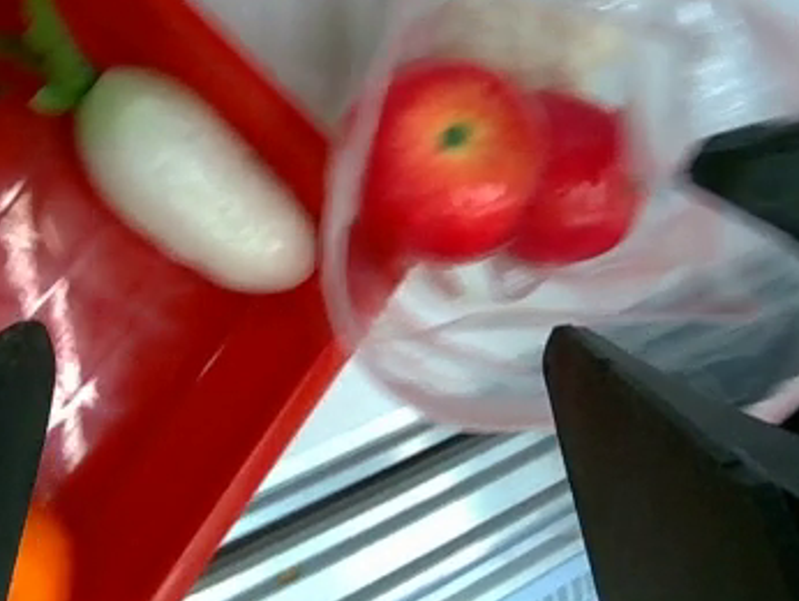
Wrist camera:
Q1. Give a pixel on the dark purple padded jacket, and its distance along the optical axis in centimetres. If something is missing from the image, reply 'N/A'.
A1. N/A

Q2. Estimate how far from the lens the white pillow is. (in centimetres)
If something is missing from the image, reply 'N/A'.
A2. N/A

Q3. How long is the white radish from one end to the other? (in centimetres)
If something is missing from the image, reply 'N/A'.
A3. 12.2 cm.

